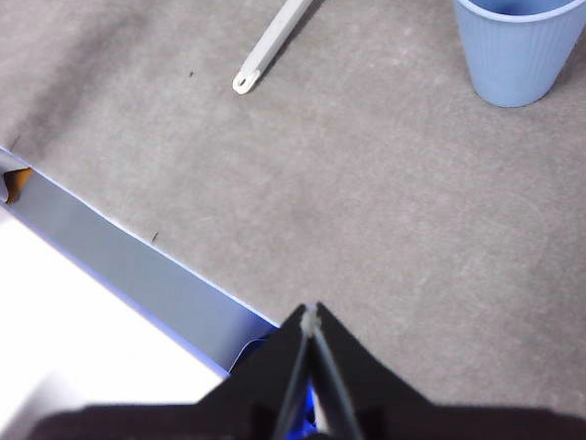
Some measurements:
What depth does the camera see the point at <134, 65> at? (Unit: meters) 0.458
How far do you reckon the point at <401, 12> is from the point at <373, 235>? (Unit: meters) 0.188
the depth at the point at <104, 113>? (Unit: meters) 0.453
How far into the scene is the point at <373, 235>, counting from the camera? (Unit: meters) 0.323
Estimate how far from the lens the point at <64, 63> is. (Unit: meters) 0.497
